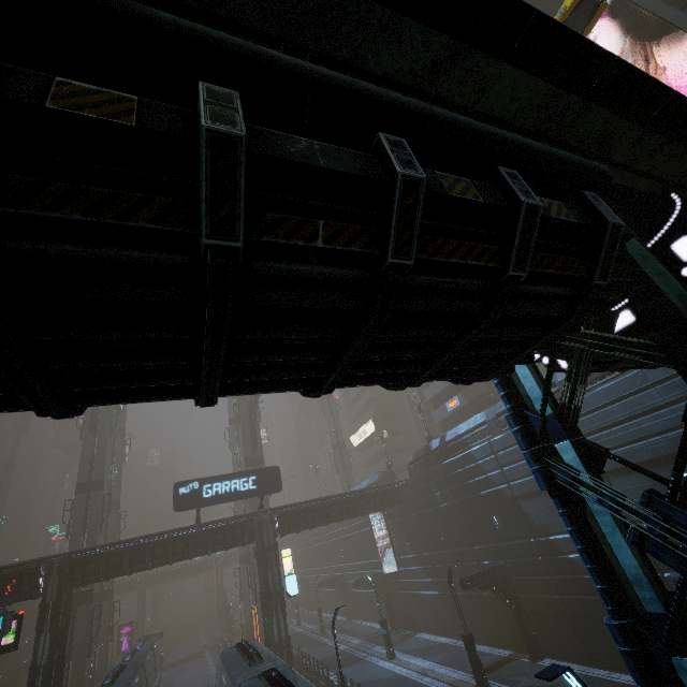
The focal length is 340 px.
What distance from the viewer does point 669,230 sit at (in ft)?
17.1

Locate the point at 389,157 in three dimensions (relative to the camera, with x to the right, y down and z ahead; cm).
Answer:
(35, -142, 263)

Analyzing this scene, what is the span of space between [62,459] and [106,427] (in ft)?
188

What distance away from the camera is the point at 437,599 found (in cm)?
2844

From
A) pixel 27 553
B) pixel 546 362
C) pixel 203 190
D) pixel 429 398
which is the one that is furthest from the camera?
pixel 27 553

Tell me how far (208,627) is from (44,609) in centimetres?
7053

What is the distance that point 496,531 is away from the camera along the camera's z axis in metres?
23.2

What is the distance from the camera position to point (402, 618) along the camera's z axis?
33.6 m

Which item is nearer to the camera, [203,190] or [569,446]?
[203,190]

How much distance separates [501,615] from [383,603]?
58.9 feet

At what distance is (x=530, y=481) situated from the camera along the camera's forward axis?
20.6m

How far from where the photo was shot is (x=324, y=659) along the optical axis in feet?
101

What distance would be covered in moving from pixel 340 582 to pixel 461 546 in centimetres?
2551

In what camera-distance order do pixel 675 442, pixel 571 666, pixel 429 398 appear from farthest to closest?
pixel 429 398, pixel 571 666, pixel 675 442

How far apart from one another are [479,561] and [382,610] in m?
18.9

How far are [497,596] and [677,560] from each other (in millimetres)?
22107

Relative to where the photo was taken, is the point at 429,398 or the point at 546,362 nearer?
the point at 546,362

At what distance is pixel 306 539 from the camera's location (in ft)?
195

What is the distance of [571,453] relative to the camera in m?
5.99

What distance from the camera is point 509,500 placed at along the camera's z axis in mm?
22234

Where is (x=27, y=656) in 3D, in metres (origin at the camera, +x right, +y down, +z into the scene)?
(-44.17, 43.72, 48.00)

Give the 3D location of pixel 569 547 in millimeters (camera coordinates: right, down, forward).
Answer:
(12211, 11050, 18562)

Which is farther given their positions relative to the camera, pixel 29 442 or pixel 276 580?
pixel 29 442
